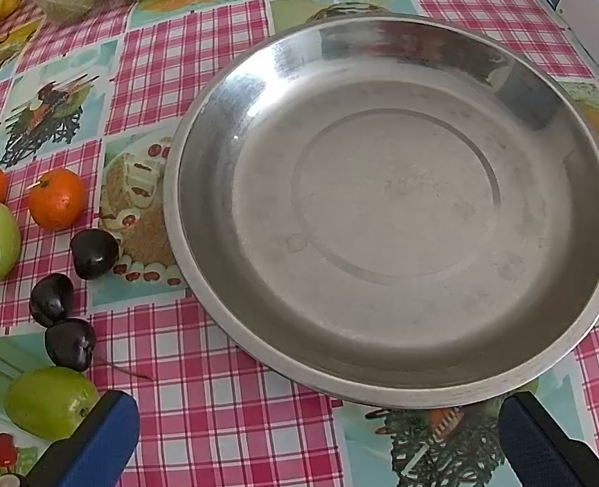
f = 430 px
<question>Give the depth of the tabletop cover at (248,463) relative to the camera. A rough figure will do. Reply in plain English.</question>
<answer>It's roughly 16 centimetres from the lens.</answer>
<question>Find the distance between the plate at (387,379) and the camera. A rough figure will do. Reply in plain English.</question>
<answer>15 centimetres, roughly.</answer>
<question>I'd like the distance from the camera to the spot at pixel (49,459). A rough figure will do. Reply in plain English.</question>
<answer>It's roughly 7 centimetres from the lens.</answer>
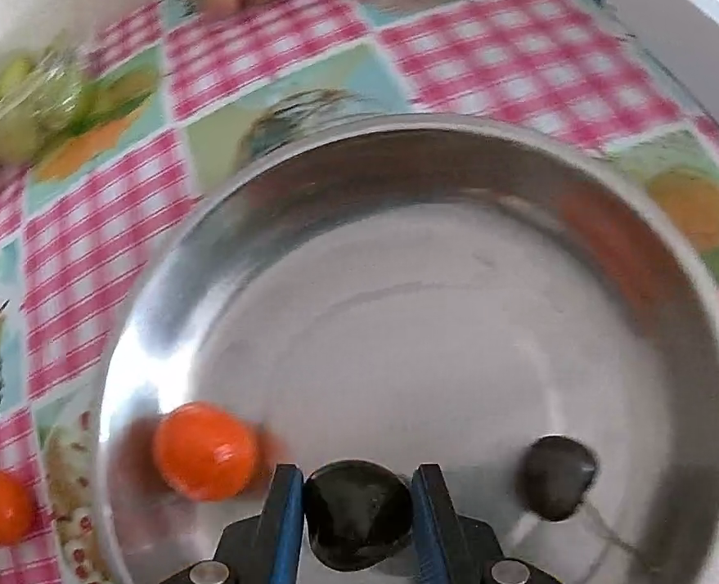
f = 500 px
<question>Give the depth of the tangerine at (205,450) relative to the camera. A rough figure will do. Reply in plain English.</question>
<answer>It's roughly 15 centimetres from the lens.</answer>
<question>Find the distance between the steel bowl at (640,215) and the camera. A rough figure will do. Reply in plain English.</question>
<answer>15 centimetres, roughly.</answer>
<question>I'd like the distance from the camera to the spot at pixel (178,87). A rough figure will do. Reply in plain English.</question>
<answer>It's roughly 28 centimetres from the lens.</answer>
